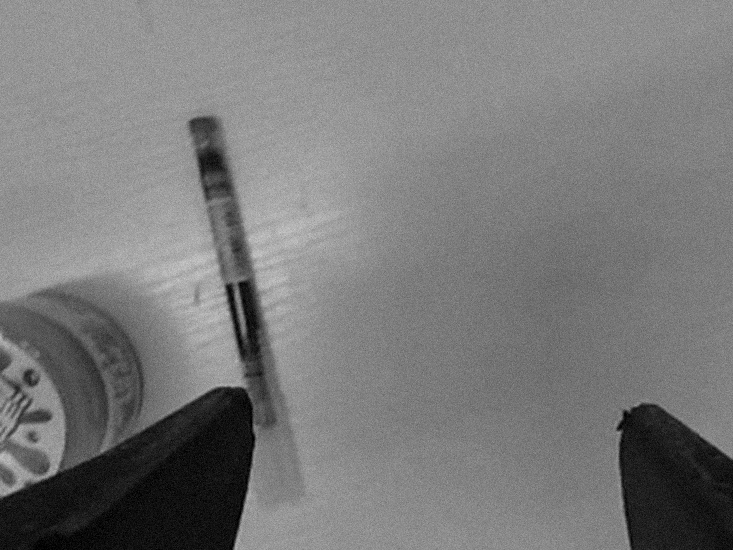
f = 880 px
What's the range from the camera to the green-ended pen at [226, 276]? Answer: around 316 mm
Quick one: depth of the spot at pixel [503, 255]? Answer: around 320 mm
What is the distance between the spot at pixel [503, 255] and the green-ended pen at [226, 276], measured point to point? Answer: around 99 mm
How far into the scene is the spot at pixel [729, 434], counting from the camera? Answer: around 320 mm
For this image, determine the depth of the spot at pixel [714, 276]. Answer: around 318 mm
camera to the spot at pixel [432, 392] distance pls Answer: around 323 mm
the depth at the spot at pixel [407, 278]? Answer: around 321 mm
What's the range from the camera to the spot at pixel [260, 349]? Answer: around 320 mm
